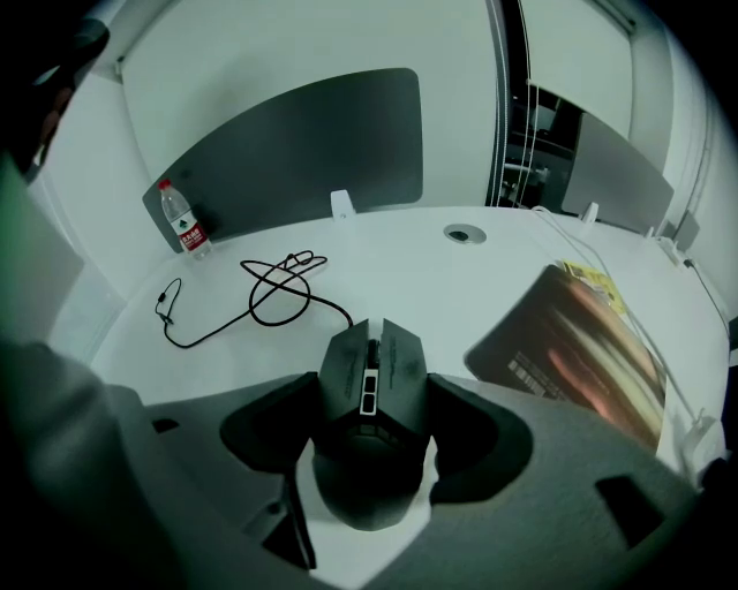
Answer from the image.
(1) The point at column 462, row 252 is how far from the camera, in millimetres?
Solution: 211 mm
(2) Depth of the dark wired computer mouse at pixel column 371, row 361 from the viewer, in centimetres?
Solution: 10.6 cm
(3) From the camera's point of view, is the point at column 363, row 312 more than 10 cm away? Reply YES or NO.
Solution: YES
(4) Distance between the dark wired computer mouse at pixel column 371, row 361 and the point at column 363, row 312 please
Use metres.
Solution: 0.065 m
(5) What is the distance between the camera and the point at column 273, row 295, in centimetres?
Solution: 20.3 cm
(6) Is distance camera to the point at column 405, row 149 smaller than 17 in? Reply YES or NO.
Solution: YES
